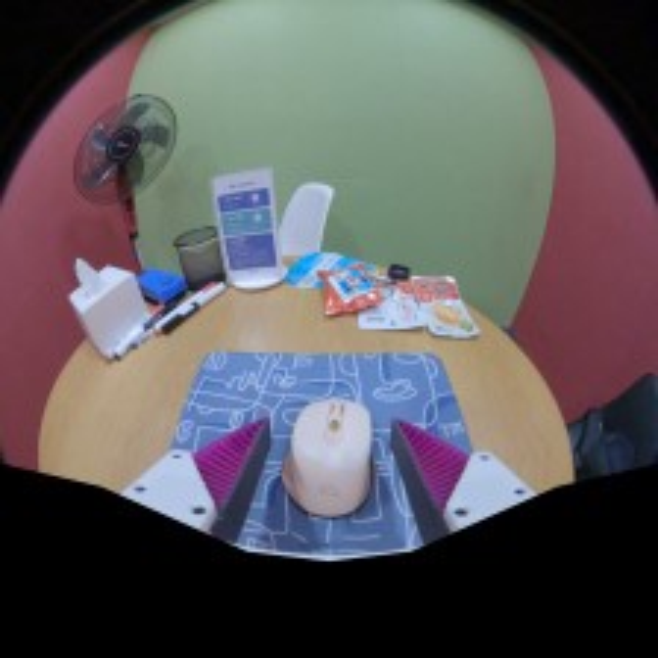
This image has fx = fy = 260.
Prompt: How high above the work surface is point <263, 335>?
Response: about 0 mm

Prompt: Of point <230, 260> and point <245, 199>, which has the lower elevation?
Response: point <230, 260>

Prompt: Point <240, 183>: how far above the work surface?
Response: about 180 mm

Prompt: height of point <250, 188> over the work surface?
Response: about 170 mm

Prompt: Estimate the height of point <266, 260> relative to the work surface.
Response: about 47 mm

